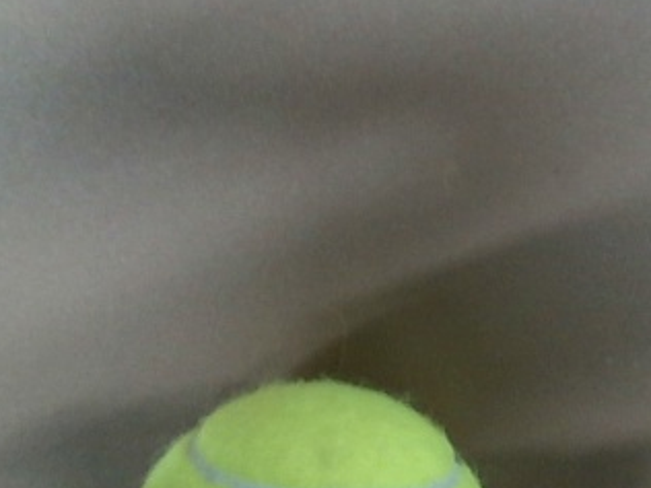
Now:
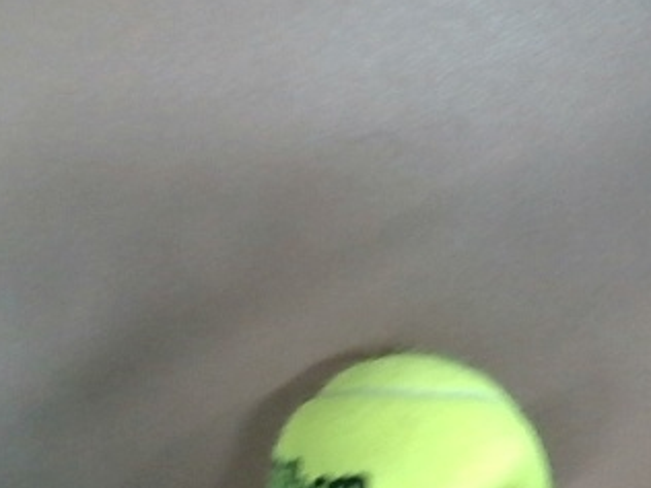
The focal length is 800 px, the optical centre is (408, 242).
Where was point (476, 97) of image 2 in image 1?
out of view
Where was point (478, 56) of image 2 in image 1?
out of view
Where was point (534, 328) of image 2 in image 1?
out of view
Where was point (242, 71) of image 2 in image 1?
out of view
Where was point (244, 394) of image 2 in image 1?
out of view
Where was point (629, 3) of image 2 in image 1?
out of view
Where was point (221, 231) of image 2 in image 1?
out of view
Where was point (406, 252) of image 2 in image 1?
out of view
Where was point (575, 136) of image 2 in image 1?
out of view
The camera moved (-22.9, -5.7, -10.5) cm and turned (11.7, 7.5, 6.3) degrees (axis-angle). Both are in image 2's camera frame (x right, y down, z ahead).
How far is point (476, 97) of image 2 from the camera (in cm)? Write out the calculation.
Match in image 1: out of view, so can't triangulate
Depth by eye ≈ 21.7 cm
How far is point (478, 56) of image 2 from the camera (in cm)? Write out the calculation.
Match in image 1: out of view, so can't triangulate
Depth by eye ≈ 21.5 cm
